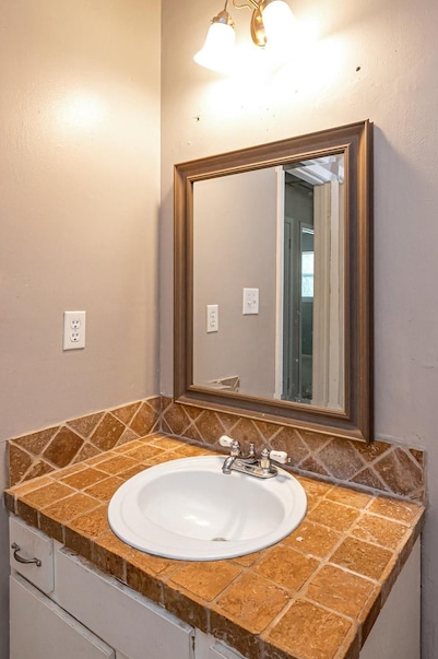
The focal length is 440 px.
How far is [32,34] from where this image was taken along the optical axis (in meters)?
1.14

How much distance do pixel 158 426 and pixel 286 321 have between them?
0.66 metres

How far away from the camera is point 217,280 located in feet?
4.72

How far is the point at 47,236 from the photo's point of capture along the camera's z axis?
4.12 feet

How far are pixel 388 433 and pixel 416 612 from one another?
1.28 feet

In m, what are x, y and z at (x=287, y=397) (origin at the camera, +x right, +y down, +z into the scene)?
(0.20, 0.18, 1.29)

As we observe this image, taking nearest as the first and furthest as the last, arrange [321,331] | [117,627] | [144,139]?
1. [117,627]
2. [321,331]
3. [144,139]

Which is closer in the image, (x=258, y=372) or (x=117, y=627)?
(x=117, y=627)

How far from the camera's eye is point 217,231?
4.64 feet

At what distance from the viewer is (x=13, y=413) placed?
1.25 meters

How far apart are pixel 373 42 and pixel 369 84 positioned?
11 cm

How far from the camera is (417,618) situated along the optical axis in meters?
1.11

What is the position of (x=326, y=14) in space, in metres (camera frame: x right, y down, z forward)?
(0.30, -0.87, 1.08)

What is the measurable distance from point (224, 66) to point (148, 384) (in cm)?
107

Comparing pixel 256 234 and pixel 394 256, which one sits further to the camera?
pixel 256 234

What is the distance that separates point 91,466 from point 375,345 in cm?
88

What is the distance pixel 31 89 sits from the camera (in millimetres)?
1163

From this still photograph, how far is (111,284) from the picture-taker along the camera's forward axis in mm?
1443

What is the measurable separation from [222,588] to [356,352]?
588 millimetres

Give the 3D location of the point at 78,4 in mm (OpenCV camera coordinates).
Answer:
(-429, -988, 1233)

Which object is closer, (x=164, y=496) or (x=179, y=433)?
(x=164, y=496)

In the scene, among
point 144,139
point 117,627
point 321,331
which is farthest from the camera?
point 144,139

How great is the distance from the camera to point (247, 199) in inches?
51.8
